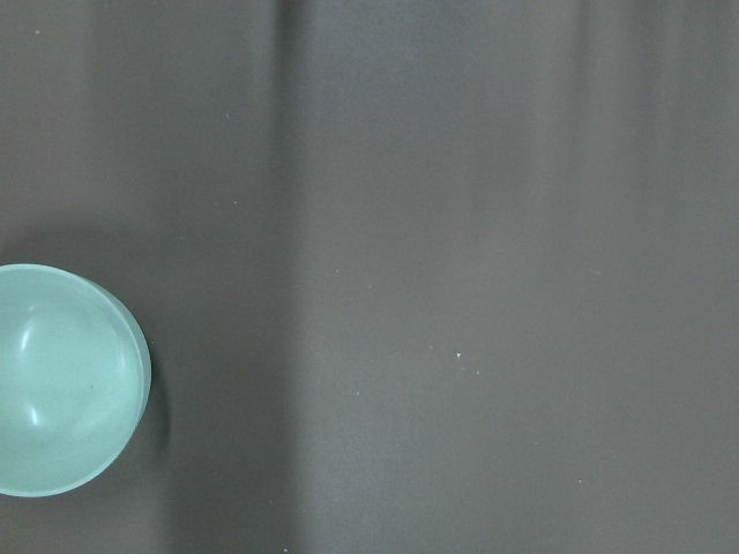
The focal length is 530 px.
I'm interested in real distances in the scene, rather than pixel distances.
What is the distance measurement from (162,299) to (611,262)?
306mm

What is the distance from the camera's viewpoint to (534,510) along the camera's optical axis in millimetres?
369

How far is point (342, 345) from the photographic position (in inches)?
14.28

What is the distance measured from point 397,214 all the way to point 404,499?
7.70 inches

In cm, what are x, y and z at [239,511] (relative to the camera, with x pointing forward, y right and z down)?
(36.5, -9.0, 16.2)

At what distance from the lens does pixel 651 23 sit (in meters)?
0.358

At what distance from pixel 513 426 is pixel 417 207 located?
0.164 meters

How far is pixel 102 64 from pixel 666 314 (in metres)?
0.416

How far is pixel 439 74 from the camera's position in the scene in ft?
1.172

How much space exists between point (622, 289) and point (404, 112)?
0.626 feet

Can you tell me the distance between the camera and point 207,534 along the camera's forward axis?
36.5 cm

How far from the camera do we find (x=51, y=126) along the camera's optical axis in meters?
0.354

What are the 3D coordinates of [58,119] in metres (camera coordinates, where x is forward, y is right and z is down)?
(0.354, -0.208, -0.104)

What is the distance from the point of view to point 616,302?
1.197ft

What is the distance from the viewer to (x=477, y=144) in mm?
359

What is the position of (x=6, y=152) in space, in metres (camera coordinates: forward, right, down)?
(0.354, -0.243, -0.082)

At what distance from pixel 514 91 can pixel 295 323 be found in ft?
0.705

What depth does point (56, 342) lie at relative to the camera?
0.355 meters
